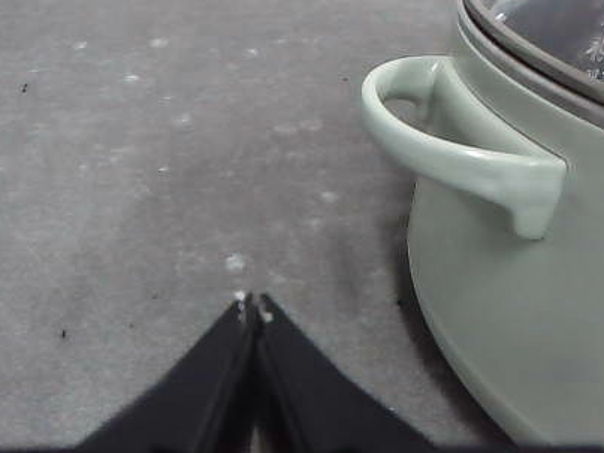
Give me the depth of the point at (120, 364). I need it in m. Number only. 0.277
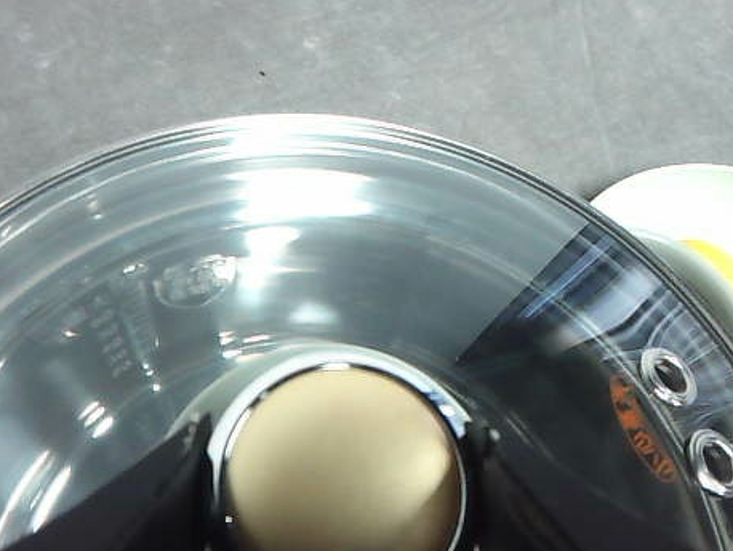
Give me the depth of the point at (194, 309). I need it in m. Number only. 0.198
